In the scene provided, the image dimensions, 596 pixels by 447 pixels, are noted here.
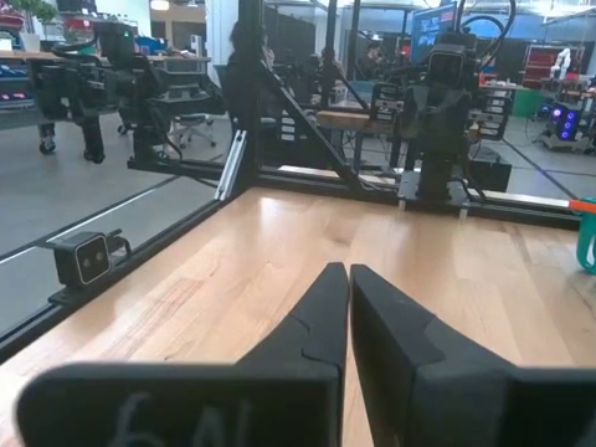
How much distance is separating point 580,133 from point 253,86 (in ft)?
17.431

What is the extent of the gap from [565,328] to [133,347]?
42.6 centimetres

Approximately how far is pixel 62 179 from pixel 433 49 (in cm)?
370.4

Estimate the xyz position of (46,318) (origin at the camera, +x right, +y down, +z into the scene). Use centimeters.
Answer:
(-23.5, 8.9, 37.9)

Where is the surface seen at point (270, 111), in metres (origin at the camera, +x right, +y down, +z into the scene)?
(-0.054, -0.222, 0.800)

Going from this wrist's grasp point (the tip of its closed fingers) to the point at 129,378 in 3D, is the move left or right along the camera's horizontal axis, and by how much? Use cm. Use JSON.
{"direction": "left", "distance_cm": 2.7}

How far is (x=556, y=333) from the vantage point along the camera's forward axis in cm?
40.2

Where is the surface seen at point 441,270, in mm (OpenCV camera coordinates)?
(187, 61, 523)

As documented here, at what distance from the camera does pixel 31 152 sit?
4.292 metres

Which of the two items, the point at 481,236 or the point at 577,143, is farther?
the point at 577,143

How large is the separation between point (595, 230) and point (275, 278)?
408 mm

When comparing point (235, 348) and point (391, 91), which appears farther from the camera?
point (391, 91)

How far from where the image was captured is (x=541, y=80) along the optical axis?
15.546 feet

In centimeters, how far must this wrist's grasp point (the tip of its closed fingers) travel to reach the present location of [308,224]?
54.4

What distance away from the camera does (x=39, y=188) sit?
3.278 metres

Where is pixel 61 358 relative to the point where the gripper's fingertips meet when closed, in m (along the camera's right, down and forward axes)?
(-0.210, 0.094, 0.230)

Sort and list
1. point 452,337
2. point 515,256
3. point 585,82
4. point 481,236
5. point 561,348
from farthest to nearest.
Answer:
point 585,82
point 481,236
point 515,256
point 561,348
point 452,337

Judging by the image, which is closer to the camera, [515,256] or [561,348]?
[561,348]

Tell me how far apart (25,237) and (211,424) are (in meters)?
2.871

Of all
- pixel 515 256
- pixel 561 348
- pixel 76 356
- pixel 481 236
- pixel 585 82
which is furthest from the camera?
pixel 585 82

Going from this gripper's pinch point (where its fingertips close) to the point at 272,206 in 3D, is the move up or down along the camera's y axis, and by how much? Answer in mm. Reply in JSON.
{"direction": "up", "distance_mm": 48}

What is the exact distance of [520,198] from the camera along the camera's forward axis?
31.50 inches

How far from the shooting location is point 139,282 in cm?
45.9

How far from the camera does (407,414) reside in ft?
0.202

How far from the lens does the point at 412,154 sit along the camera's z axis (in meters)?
0.736

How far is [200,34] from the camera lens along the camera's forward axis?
4461mm

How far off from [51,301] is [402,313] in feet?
1.385
